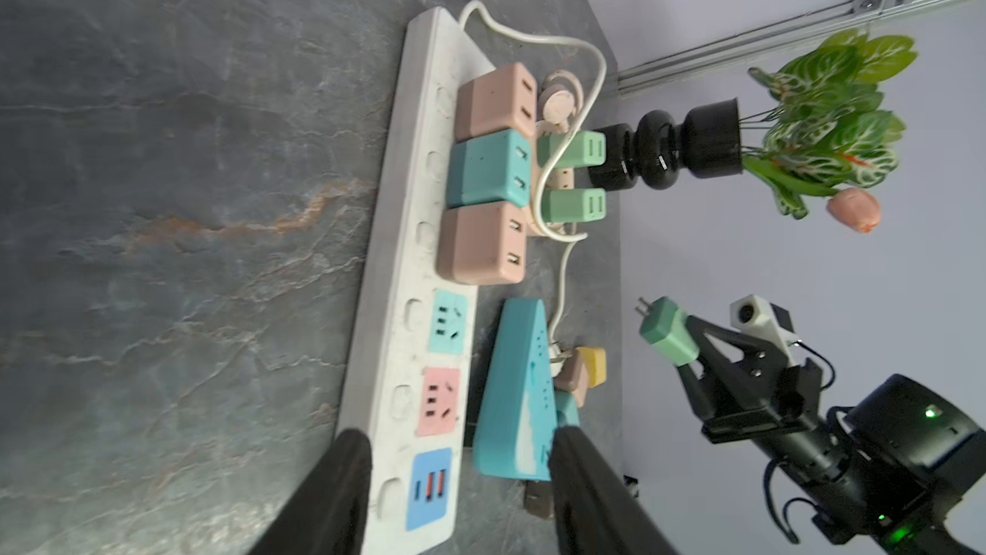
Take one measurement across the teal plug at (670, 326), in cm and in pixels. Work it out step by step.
Physical size ≈ 4.4 cm
Edges: (653, 345), (684, 311)
Size in the image = √((684 - 653)² + (345 - 311)²) = 46 px
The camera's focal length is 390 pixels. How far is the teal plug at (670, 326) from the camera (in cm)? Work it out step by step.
Depth = focal length · physical size / size in the image = 390 · 4.4 / 46 = 37.3 cm
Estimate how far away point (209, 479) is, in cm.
15.4
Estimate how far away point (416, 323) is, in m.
0.208
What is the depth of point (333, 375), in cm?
20.2
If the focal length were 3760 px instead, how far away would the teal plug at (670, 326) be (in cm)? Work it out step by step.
Depth = focal length · physical size / size in the image = 3760 · 4.4 / 46 = 359.7 cm
